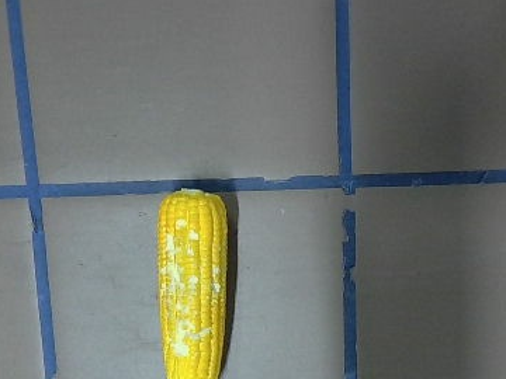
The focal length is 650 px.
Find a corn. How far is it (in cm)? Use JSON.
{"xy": [194, 305], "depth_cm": 46.1}
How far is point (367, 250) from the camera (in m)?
0.502
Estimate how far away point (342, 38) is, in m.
0.473
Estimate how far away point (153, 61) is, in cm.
47.7
